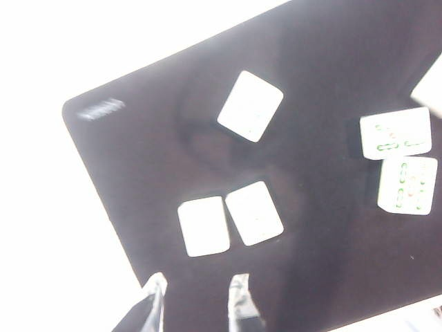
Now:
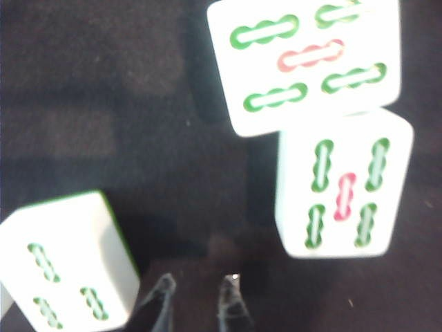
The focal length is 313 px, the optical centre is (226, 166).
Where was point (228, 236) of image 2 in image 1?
[353, 211]
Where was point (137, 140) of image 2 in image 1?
[322, 163]
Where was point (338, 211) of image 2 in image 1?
[409, 192]
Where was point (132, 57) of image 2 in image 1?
[328, 132]
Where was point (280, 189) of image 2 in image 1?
[383, 185]
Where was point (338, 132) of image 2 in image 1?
[409, 160]
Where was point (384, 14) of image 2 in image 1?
[423, 124]
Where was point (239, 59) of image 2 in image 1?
[376, 133]
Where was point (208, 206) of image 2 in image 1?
[347, 195]
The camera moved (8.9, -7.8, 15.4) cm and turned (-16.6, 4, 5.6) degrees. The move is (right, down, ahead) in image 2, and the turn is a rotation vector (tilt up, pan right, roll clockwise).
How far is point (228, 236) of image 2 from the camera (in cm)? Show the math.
Match in image 1: (353, 211)
Lens distortion: small
Without the rotation = (353, 211) rotated by (16.6, -4, -5.6) degrees = (328, 108)
Shift in y = 108 - 236 = -128 px
Pixels from centre = 108 - 166 = -58 px
Depth = (focal length * move down - pixels from centre * move ahead) / shift = (313 * (-7.8) - (-58) * 15.4) / (-128) = (-2441.4 - (-893.2)) / (-128) = -1548.2 / (-128) = 12.1 cm
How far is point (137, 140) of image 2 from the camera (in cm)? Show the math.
Match in image 1: (322, 163)
Lens distortion: small
Without the rotation = (322, 163) rotated by (16.6, -4, -5.6) degrees = (297, 62)
Shift in x = 297 - 137 = 160 px
Pixels from centre = 297 - 226 = 71 px
Depth = (focal length * move right - pixels from centre * move ahead) / shift = (313 * 8.9 - 71 * 15.4) / 160 = (2785.7 - 1093.4) / 160 = 1692.3 / 160 = 10.6 cm
